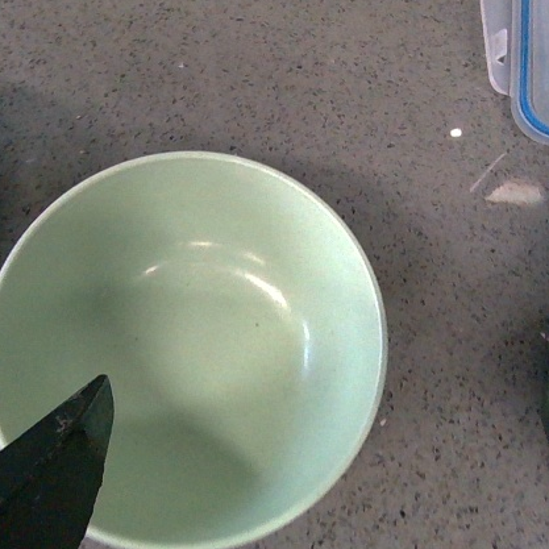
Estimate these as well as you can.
Q1. How far off are the gripper fingertips from the green bowl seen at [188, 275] (millimeters)?
A1. 142 millimeters

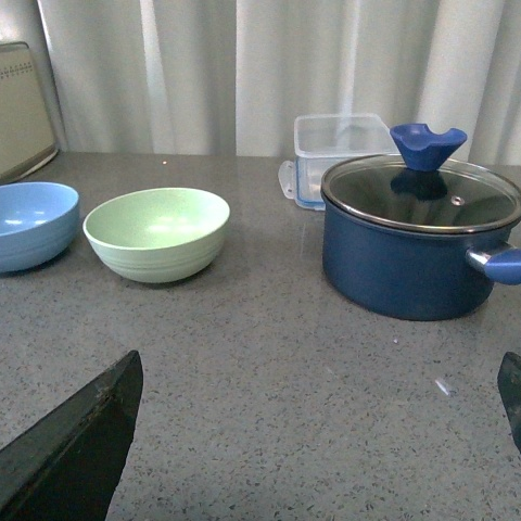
Q2. How far off are the gripper fingertips from the green bowl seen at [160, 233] (millimeters)?
A2. 399 millimeters

